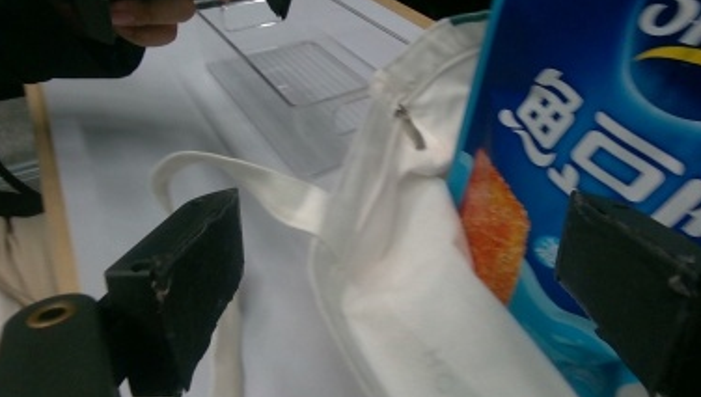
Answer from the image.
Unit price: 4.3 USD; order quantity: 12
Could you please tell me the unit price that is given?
The unit price given is 4.3 USD.
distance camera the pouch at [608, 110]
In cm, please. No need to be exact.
16 cm
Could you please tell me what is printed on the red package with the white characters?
The package with the white characters is actually blue, and its large white print includes the character 鱼.
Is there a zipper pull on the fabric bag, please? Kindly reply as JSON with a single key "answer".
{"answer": "yes"}
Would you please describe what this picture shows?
A gripper's dark jaws frame a white fabric bag with a blue snack-style package at its opening, on a pale table with a clear plastic item and part of someone's hand in the background.
